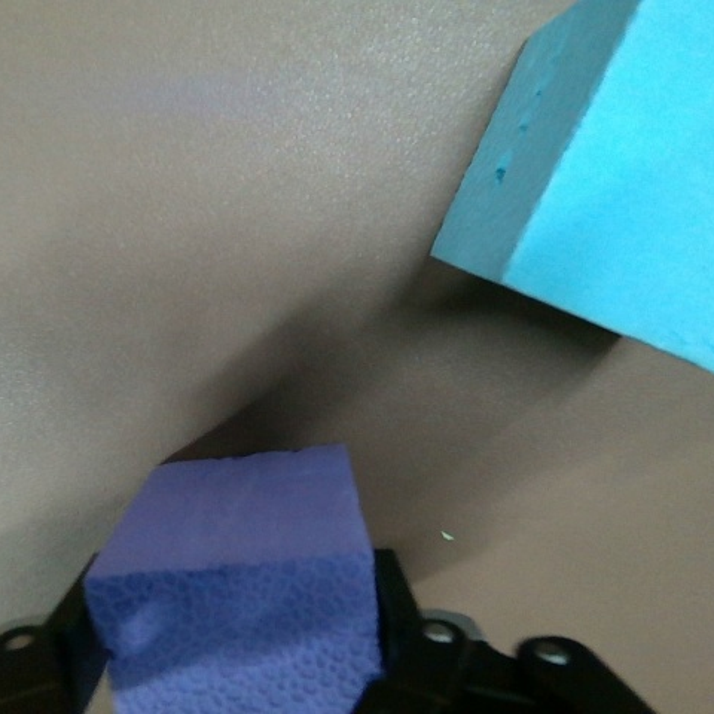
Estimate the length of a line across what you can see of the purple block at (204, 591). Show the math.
Real size ≈ 5.7 cm
Edge pixels: (88, 602), (374, 576)
Size in pixels = √((374 − 88)² + (602 − 576)²) = 287 px
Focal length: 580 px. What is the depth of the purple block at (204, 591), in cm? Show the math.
Depth = focal length × real size ÷ size in pixels = 580 × 5.7 ÷ 287 = 11.5 cm
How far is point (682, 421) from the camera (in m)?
0.164
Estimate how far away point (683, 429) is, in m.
0.165
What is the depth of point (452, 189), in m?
0.150
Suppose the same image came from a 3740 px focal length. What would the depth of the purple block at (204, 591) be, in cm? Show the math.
Depth = focal length × real size ÷ size in pixels = 3740 × 5.7 ÷ 287 = 74.3 cm
